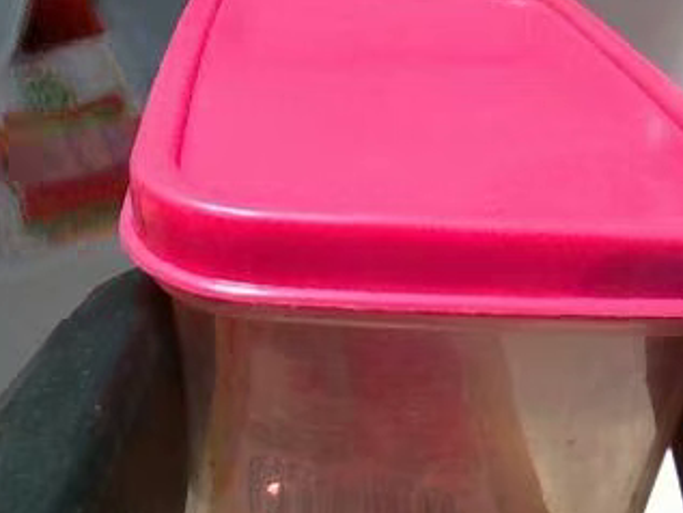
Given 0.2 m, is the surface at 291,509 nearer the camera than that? Yes.
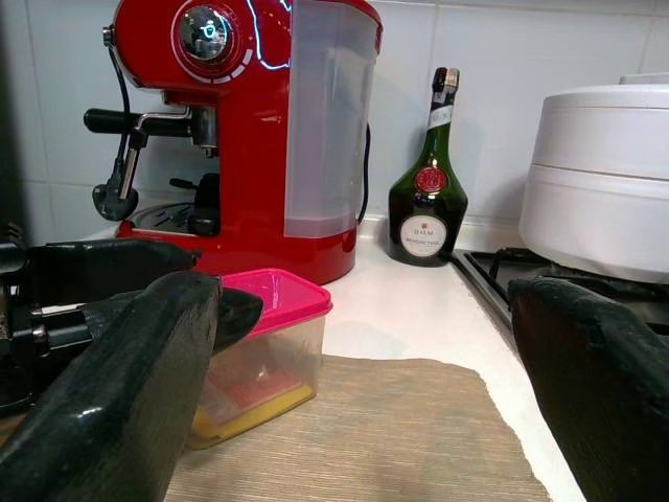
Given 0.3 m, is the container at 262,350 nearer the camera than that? Yes.
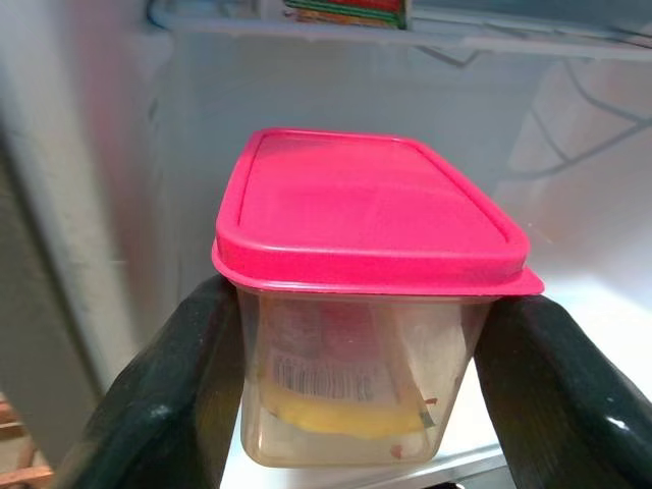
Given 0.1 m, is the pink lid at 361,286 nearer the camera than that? Yes.
